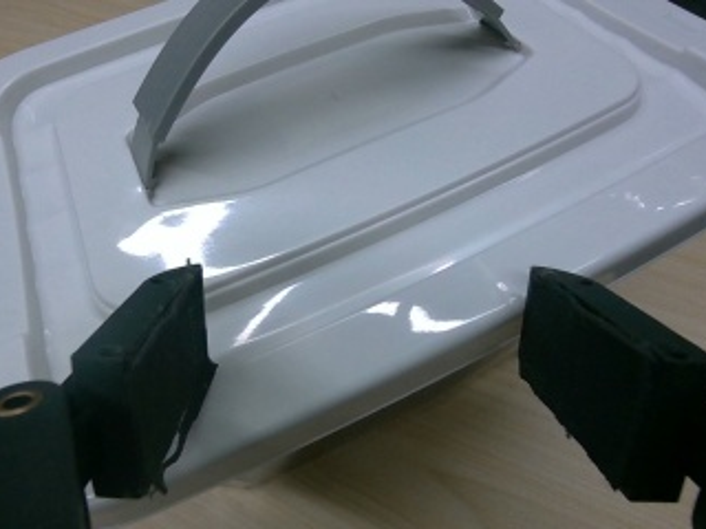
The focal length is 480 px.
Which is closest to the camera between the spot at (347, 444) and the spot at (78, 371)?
The spot at (78, 371).
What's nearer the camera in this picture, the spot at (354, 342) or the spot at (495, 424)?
The spot at (354, 342).
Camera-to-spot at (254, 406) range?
9.3 cm.
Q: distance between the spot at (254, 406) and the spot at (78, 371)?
3.8 cm.
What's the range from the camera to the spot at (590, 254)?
11.7 cm.
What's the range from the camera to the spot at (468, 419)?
22.3 cm.
